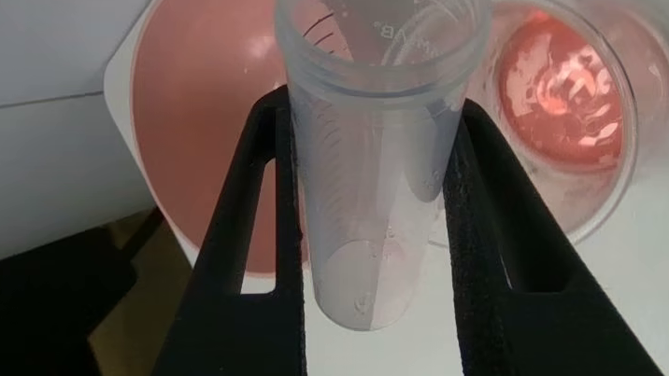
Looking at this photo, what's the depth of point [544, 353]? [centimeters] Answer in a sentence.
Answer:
Point [544, 353] has a depth from the camera of 7.3 cm.
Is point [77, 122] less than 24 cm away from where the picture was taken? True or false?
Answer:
False
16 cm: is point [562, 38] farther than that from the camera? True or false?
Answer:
True
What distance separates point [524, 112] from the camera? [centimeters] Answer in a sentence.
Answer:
From the lens, point [524, 112] is about 27.8 cm away.
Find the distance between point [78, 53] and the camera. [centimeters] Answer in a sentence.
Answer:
From where the picture was taken, point [78, 53] is about 40.7 cm away.
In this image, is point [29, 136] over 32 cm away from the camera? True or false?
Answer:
True
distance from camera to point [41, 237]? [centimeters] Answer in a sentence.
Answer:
Relative to the camera, point [41, 237] sits at a depth of 72.0 cm.
